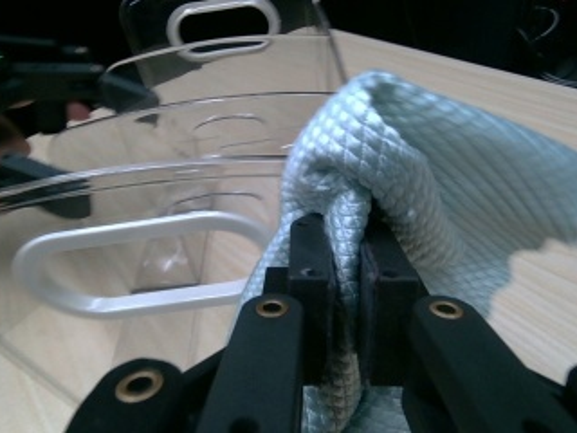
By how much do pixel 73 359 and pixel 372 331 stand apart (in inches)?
8.97

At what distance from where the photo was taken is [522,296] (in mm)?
228

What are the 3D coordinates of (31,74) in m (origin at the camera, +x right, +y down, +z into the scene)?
(-0.150, -0.083, 0.231)

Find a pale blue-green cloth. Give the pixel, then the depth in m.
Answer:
(448, 170), 0.090 m

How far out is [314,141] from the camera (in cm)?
8.8

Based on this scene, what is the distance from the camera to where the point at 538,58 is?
155.8cm

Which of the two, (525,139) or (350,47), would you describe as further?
(350,47)

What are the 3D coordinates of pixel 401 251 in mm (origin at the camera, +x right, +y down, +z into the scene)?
(24, 7, 82)

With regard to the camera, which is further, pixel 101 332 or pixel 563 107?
pixel 563 107

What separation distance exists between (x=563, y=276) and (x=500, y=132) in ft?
0.655

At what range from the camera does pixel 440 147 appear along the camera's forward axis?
8.8 centimetres

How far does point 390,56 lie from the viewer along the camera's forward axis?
51.4 cm

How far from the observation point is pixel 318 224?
95 millimetres

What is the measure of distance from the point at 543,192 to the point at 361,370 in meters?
0.058

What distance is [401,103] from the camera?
0.285ft

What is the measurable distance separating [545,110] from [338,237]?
383 mm

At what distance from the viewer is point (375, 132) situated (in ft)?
0.276

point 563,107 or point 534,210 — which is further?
point 563,107
